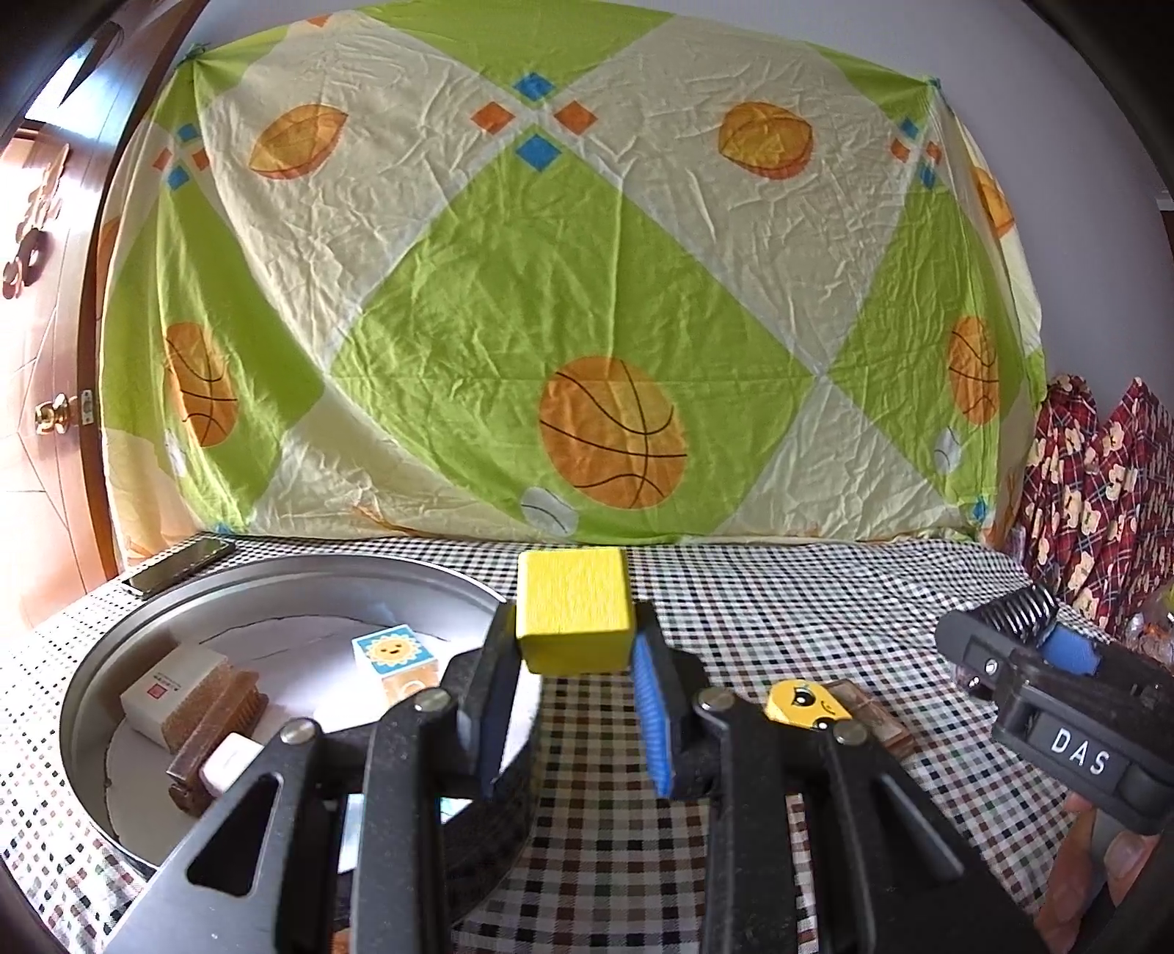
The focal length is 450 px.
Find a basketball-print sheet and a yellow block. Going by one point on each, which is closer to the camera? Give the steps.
Basketball-print sheet: at (569, 269), depth: about 40.2 cm
Yellow block: at (577, 617), depth: about 10.5 cm
Depths: 10.5 < 40.2
Closer: yellow block
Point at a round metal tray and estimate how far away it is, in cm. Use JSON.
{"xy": [376, 591], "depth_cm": 29.5}
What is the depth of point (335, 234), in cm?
37.0
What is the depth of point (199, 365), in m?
0.39
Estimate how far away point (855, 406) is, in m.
0.45
